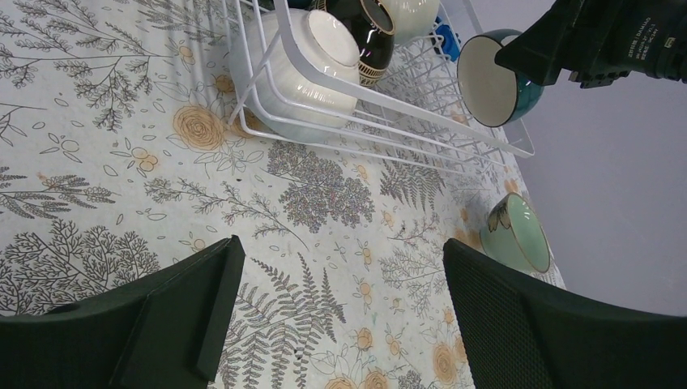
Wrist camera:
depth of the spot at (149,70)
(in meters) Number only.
0.258
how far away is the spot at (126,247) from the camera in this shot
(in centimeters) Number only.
20.5
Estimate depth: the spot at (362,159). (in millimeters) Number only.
397
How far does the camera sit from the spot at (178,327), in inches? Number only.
3.7
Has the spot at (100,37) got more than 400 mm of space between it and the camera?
No
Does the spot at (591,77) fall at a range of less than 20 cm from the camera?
No
